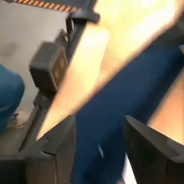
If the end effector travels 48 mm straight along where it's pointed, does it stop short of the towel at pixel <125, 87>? Yes
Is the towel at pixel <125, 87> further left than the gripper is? No
